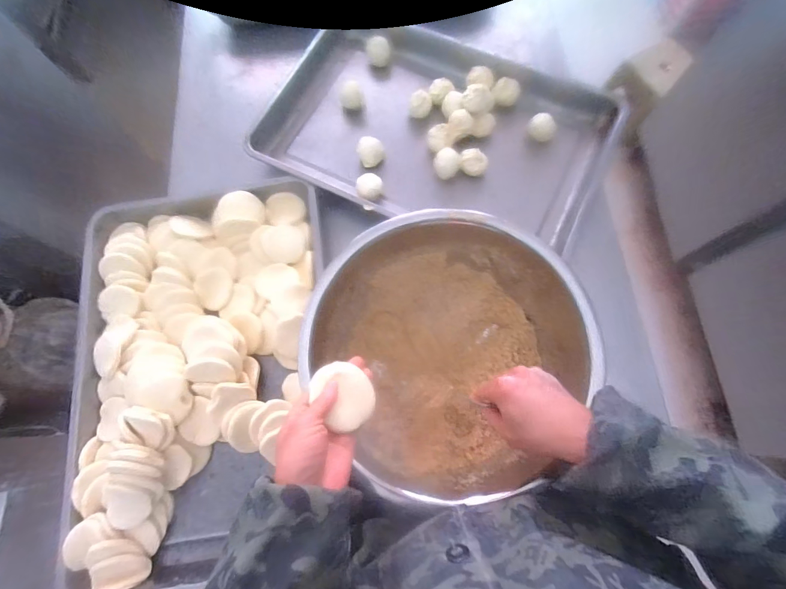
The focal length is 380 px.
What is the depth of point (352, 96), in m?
0.743
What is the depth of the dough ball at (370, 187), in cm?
68.4
